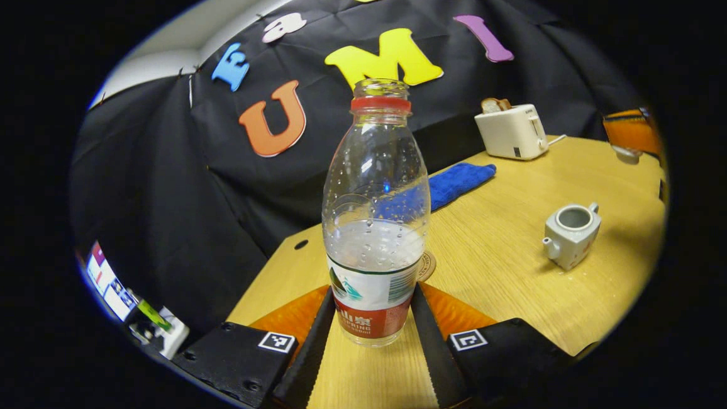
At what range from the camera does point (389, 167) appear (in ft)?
0.29

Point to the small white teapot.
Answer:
[570,233]

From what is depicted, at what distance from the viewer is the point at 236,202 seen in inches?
25.41

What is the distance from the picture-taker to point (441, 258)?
247 mm

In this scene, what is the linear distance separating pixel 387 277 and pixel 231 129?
2.685ft

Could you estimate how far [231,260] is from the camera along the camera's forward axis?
569 millimetres

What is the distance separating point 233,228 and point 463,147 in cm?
86.3

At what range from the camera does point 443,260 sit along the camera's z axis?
243mm

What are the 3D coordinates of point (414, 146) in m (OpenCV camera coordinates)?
(0.025, -0.033, 0.094)

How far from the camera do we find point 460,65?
18.09 inches

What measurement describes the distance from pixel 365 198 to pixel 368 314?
84 mm

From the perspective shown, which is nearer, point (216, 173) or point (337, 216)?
point (337, 216)

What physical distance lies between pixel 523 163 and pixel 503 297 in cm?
42.3

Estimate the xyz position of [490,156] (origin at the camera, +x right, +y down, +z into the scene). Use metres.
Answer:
(0.399, -0.174, 0.521)

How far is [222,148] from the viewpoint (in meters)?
0.61

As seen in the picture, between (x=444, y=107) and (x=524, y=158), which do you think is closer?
(x=524, y=158)

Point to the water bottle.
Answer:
(377, 213)

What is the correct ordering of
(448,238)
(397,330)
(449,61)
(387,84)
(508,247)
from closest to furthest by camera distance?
(387,84)
(397,330)
(508,247)
(448,238)
(449,61)

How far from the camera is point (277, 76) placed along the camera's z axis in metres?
0.54
